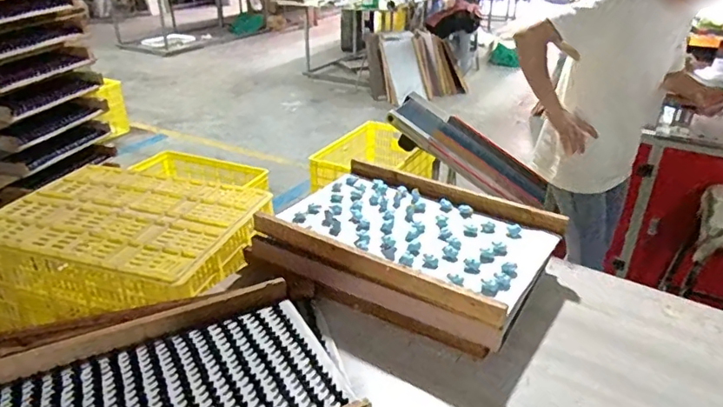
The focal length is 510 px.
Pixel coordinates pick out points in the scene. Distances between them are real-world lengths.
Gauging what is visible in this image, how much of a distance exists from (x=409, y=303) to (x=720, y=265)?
1.40m

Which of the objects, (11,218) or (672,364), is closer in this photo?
(672,364)

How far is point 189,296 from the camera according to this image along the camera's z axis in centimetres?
103.2

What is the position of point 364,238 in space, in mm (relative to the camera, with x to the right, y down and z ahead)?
(7, 76, 1106)

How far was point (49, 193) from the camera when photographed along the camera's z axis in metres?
1.31

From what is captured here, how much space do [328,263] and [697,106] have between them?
1140 mm

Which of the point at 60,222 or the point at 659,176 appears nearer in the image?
the point at 60,222

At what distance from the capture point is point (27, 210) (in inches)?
48.88

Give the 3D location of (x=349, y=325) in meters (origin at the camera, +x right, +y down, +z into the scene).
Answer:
(-0.024, 0.250, 1.055)

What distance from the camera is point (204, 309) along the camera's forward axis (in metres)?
0.97

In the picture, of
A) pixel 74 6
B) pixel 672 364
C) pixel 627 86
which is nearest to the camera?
pixel 672 364

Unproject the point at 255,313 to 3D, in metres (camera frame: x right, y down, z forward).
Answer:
(-0.202, 0.210, 0.985)

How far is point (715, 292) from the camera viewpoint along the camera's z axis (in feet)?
5.88

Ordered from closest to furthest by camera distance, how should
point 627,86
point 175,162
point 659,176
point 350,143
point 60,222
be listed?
1. point 60,222
2. point 627,86
3. point 659,176
4. point 175,162
5. point 350,143

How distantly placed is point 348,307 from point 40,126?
1.10 meters

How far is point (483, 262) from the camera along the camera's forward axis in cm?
103.8

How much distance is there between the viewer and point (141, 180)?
1.38 m

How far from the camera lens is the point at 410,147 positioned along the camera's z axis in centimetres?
244.6

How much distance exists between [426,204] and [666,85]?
31.86 inches

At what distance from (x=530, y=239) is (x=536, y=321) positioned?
6.88 inches

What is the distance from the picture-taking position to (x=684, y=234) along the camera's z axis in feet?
5.81

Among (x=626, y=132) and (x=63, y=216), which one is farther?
(x=626, y=132)

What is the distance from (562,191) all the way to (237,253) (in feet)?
3.18
